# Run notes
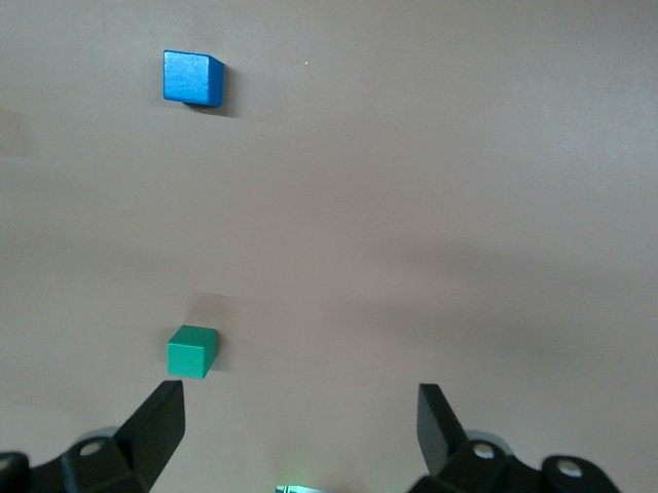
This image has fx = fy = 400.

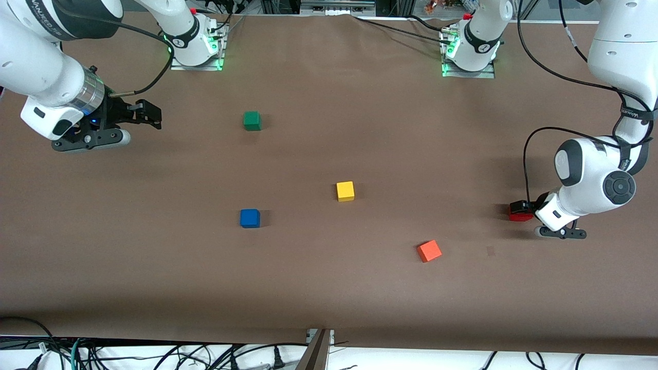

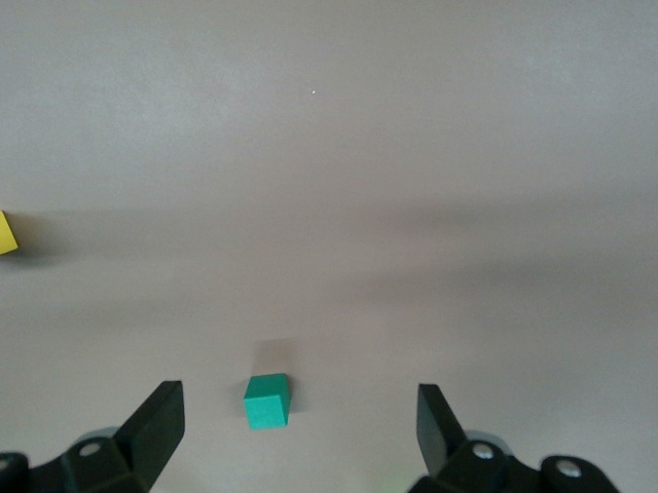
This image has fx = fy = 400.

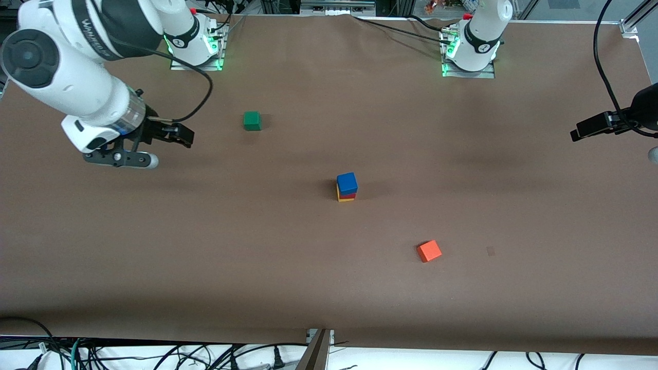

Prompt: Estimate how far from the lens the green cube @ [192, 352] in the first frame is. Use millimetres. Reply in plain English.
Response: 508 mm or so.

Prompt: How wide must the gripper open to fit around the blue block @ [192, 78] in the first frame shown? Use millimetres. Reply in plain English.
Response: Something like 64 mm.

